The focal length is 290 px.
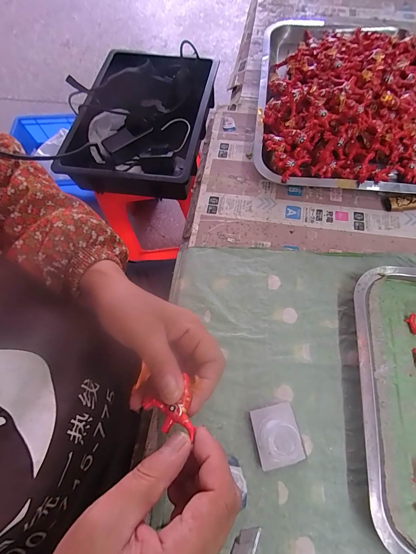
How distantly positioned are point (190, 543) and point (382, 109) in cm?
45.6

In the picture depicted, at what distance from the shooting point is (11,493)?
0.211m

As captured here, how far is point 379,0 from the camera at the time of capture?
0.525m

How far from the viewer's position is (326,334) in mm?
310

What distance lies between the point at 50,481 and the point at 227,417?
0.150 m

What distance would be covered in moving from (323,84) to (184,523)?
18.47 inches

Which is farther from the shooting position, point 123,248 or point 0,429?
point 123,248

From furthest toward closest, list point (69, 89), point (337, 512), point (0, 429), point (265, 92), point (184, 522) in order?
point (69, 89), point (265, 92), point (337, 512), point (0, 429), point (184, 522)

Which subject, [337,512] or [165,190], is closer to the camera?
[337,512]

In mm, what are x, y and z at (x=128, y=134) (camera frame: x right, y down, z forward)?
(-198, -366, 753)

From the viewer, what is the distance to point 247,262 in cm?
34.8

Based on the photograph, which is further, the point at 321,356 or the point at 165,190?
the point at 165,190

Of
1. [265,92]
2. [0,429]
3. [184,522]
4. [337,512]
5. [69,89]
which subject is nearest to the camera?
[184,522]

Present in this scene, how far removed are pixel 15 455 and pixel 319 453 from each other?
0.250 meters

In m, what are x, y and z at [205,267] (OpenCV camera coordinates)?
(-0.001, -0.013, 0.351)

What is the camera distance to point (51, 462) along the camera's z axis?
23.4 centimetres

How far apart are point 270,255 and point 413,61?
0.404 m

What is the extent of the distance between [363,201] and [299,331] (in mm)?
200

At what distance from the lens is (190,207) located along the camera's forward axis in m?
0.404

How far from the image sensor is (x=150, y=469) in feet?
0.632

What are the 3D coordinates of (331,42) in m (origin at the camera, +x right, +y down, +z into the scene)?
(0.193, -0.365, 0.427)

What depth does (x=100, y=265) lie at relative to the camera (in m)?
0.291

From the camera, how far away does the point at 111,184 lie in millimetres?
715
